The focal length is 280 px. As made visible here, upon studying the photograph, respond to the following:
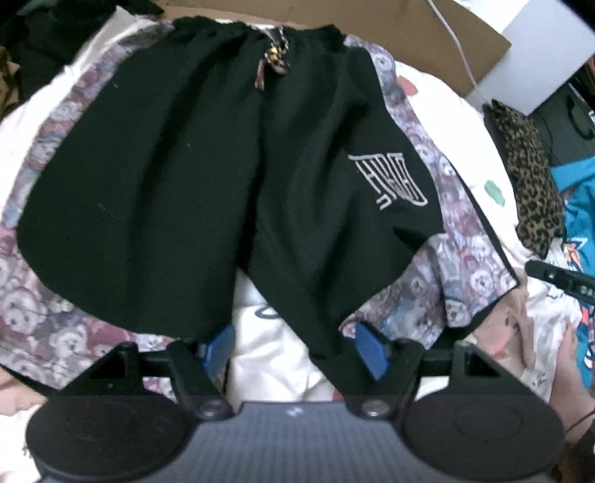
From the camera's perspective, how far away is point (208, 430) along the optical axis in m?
0.049

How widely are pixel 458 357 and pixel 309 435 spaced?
0.060 metres

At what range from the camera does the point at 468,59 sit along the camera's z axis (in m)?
0.381

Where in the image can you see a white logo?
[391, 178]

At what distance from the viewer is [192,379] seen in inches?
2.81

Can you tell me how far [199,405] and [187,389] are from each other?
1.1 centimetres

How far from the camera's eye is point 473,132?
377 millimetres

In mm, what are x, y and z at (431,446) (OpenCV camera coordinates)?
(29, 40, 43)

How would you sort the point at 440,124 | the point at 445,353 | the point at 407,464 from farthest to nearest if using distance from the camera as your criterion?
the point at 440,124
the point at 445,353
the point at 407,464

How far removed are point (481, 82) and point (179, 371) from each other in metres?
0.714

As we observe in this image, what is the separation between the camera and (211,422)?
5.3 cm

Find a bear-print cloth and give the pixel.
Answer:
(420, 294)

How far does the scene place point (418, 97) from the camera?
0.366 m

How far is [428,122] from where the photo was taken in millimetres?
347

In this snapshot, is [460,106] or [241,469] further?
[460,106]

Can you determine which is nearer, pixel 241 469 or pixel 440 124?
pixel 241 469

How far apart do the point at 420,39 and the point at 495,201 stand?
14.06 inches

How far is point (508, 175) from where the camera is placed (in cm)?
36.1

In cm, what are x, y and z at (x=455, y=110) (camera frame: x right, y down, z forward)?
(29.4, -27.0, 38.5)
